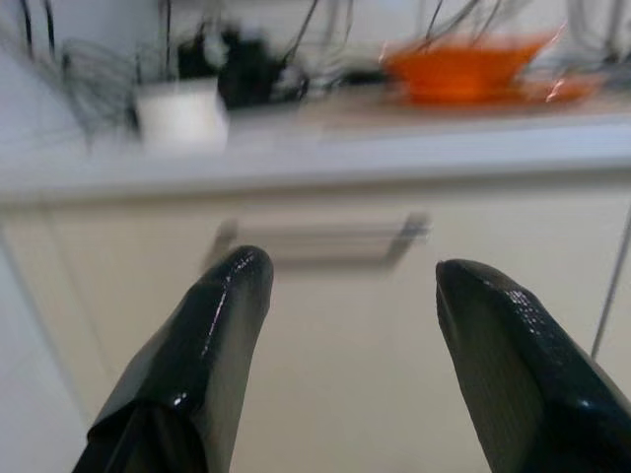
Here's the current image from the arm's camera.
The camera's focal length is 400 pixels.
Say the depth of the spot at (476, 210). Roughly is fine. roughly 378 millimetres
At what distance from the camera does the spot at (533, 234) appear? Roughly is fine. roughly 385 millimetres
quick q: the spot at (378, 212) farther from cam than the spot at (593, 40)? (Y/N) N
